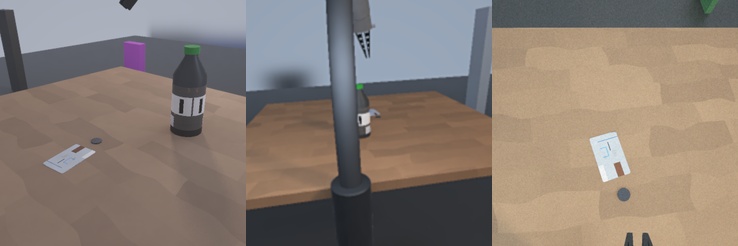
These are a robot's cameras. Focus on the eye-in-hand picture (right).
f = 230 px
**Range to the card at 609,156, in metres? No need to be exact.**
around 0.43 metres

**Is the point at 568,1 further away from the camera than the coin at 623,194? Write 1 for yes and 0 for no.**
1

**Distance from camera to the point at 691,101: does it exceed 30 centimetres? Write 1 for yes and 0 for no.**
1

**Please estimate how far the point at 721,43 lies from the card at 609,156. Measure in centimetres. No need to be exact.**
around 42 centimetres

